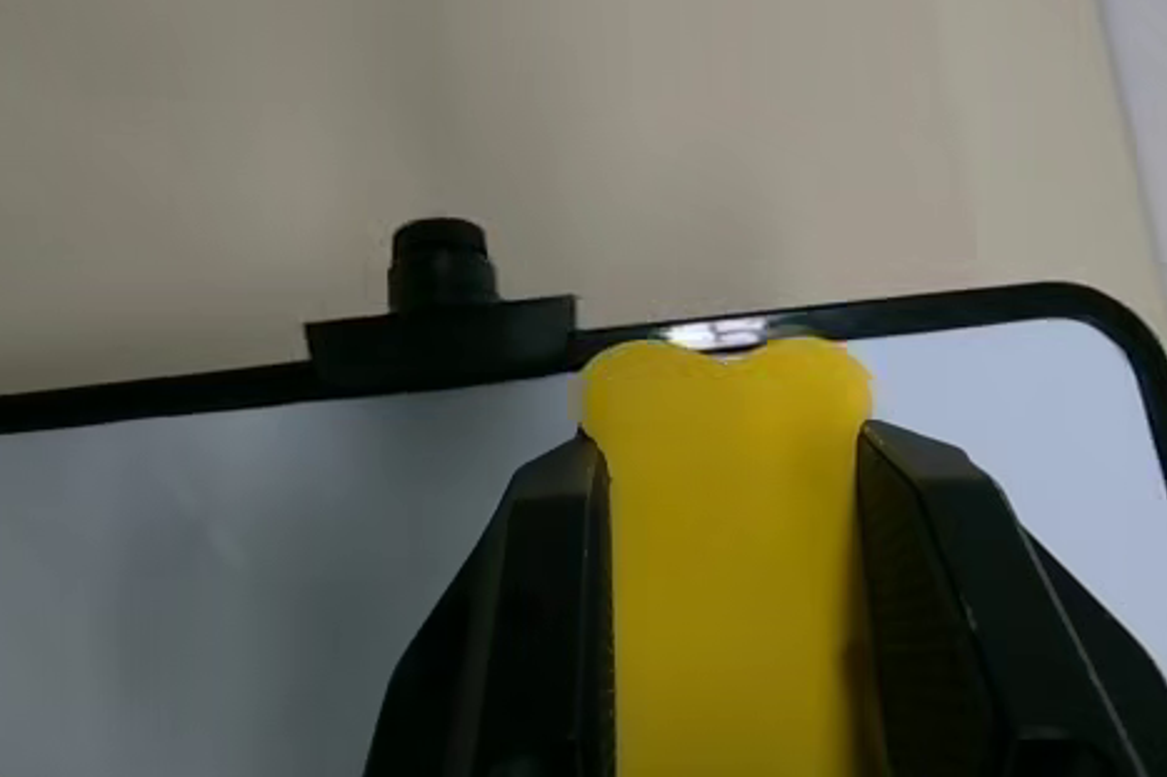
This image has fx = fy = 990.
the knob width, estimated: 1.1 centimetres
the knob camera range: 11.4 centimetres
